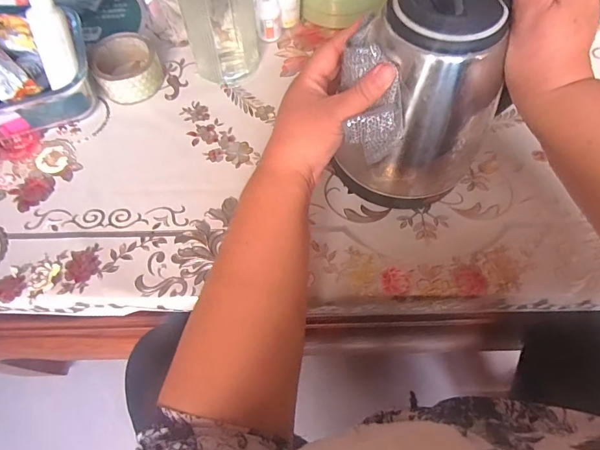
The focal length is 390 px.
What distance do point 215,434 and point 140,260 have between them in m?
0.21

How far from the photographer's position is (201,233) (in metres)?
0.41

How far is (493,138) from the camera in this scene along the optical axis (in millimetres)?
471

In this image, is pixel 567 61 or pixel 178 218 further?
pixel 178 218

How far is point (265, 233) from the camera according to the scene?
29.1 centimetres

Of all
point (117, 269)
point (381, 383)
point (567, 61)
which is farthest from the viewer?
point (381, 383)

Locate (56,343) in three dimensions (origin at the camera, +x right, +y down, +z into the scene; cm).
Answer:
(-36.6, 17.8, 56.8)

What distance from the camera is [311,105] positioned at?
1.046 feet

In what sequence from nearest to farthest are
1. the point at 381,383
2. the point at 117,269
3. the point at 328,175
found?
the point at 117,269 → the point at 328,175 → the point at 381,383

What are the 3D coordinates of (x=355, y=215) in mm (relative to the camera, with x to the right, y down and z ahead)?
(60, -10, 423)

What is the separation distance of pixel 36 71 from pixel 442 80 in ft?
1.51

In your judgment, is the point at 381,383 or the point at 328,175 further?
the point at 381,383

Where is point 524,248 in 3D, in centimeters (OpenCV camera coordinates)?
(22.8, 2.3, 40.3)

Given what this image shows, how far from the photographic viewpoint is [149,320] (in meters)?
0.54

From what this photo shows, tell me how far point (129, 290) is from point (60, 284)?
7.0 cm

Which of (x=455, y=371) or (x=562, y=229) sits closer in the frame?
(x=562, y=229)

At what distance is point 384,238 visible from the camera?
0.41 meters

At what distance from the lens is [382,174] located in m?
0.42

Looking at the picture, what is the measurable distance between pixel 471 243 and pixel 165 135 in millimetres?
375

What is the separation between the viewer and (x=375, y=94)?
12.10 inches

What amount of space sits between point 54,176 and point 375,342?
2.170 ft

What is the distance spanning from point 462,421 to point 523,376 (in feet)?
0.75

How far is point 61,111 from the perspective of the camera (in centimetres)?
47.0
